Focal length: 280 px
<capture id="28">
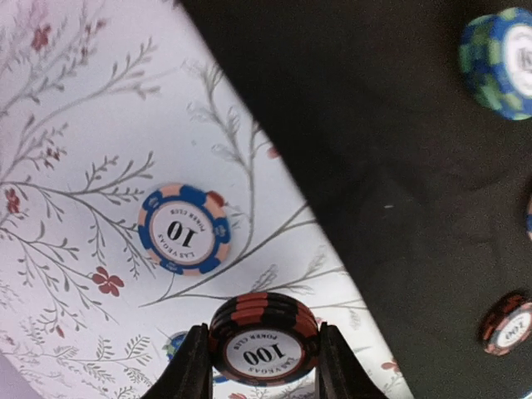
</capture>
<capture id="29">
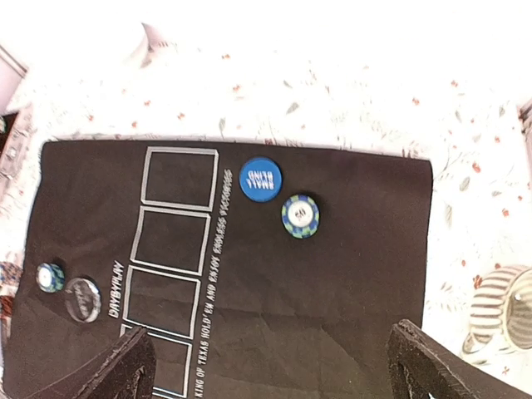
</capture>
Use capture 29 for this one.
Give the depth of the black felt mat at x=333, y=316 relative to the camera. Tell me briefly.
Close to 11.0 inches.
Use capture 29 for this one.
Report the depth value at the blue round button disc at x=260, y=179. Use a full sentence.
The camera is 12.8 inches from the blue round button disc at x=260, y=179.
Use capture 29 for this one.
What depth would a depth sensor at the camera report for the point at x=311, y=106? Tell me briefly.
That's 14.4 inches.
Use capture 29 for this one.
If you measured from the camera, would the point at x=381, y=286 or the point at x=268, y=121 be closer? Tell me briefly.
It looks like the point at x=381, y=286 is nearer.
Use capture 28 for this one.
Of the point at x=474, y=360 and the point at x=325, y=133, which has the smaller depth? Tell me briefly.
Pretty sure it's the point at x=325, y=133.
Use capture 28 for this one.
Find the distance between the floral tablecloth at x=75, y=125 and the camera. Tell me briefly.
Close to 4.0 inches.
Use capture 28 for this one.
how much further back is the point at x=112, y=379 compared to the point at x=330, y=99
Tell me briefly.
Approximately 2.4 inches.
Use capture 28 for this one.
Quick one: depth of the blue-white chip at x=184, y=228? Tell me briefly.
Depth: 4.4 inches.
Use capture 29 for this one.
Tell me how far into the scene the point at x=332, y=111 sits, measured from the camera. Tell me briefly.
14.1 inches.
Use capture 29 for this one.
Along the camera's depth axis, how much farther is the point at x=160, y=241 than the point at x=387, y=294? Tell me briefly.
That's about 1.9 inches.
